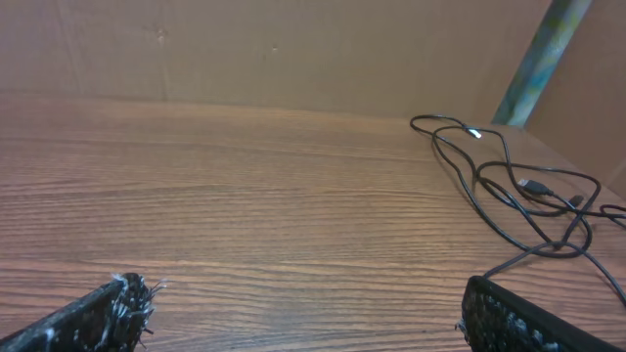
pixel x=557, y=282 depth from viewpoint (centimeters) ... 32.9
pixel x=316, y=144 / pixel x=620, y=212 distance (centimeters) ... 45.0
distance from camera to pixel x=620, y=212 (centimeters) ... 45.0
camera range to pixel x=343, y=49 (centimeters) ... 56.9
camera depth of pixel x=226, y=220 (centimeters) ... 35.0
